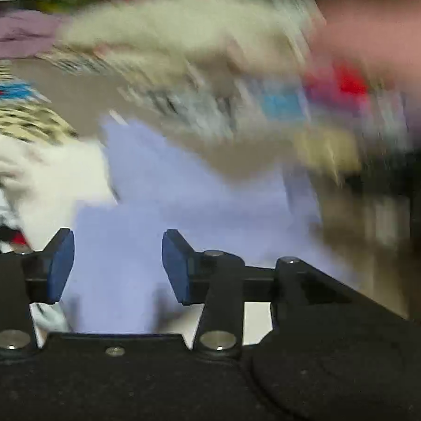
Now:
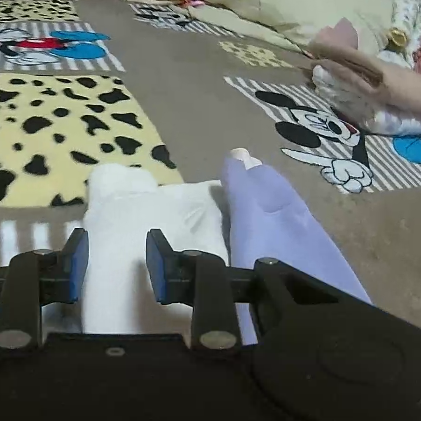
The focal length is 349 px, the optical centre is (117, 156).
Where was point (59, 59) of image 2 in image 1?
[1, 101]
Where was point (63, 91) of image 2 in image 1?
[6, 115]
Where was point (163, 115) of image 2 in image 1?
[73, 117]
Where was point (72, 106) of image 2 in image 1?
[13, 121]
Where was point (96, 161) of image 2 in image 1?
[30, 140]
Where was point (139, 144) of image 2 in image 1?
[56, 131]
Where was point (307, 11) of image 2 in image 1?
[192, 37]
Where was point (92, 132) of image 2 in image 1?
[27, 129]
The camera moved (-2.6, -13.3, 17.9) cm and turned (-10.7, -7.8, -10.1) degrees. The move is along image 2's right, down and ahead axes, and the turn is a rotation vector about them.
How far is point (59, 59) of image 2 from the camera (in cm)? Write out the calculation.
Match in image 1: (1, 101)
Lens distortion: too large to triangulate
Depth by eye ≈ 50.2 cm
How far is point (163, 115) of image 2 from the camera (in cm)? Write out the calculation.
Match in image 1: (73, 117)
Lens distortion: small
Without the rotation = (73, 117) rotated by (10.7, 7.8, 10.1) degrees = (133, 46)
Parallax in y = 46 - 115 = -69 px
Pixels from centre = 46 - 156 = -110 px
Depth = (focal length * move down - pixels from centre * move ahead) / parallax = (349 * (-13.3) - (-110) * 17.9) / (-69) = (-4641.7 - (-1969)) / (-69) = -2672.7 / (-69) = 38.7 cm
